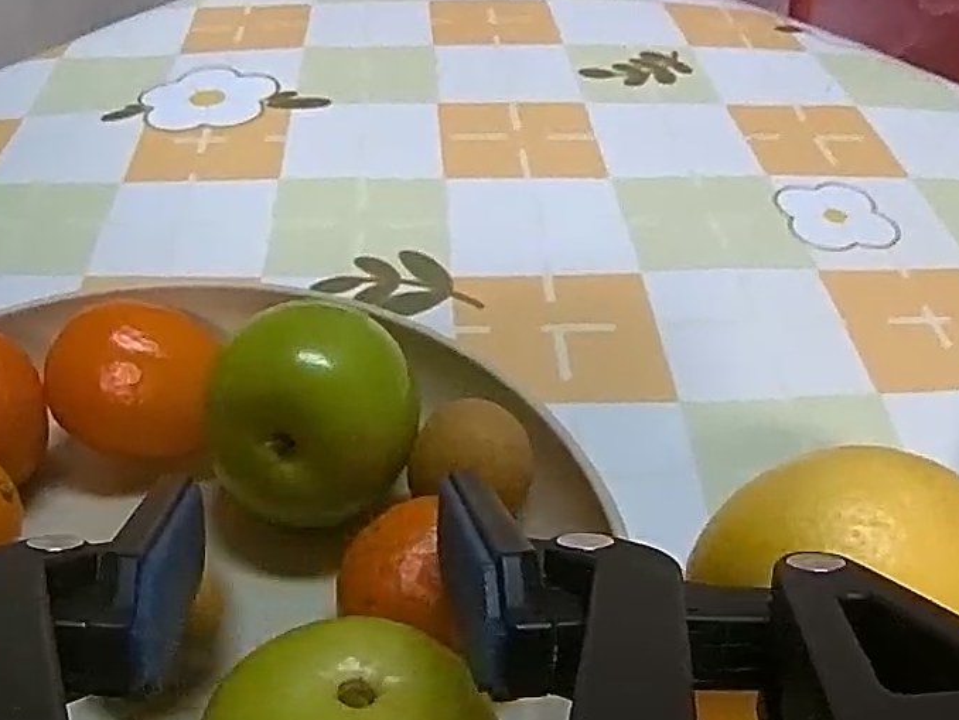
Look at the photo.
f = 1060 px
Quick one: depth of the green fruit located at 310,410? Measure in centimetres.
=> 20.2
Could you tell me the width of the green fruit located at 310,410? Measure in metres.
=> 0.042
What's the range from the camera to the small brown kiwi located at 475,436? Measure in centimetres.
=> 20.2
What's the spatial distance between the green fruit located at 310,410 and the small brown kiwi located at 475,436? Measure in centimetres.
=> 3.3
